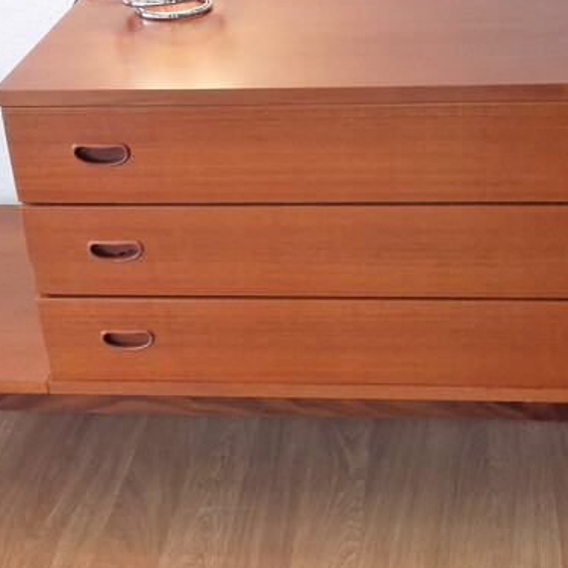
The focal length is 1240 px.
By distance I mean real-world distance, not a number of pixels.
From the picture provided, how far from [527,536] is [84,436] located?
2.59ft

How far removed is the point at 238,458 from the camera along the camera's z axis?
211cm

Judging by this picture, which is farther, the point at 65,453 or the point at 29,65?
the point at 65,453

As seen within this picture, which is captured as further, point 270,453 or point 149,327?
point 270,453

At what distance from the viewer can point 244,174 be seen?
5.21 ft

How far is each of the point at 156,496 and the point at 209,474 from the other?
0.10 metres

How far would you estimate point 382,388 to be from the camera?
1727mm

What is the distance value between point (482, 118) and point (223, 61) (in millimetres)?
348

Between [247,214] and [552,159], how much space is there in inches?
15.5

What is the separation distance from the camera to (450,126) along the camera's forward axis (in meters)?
1.53

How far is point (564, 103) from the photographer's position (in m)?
1.49

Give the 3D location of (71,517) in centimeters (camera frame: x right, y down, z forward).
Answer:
(-34, 38, 200)

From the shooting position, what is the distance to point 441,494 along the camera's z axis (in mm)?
1996

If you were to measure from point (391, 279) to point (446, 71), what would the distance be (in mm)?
283

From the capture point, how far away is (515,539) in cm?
189

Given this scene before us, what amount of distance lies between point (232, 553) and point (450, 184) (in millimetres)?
700

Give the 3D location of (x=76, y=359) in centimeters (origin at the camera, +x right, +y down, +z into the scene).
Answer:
(-29, 11, 177)

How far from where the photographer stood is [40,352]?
184 cm

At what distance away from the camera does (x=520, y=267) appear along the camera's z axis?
1609 mm

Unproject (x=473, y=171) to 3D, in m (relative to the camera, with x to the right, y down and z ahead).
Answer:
(0.24, -0.14, 1.55)

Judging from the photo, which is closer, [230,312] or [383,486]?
[230,312]
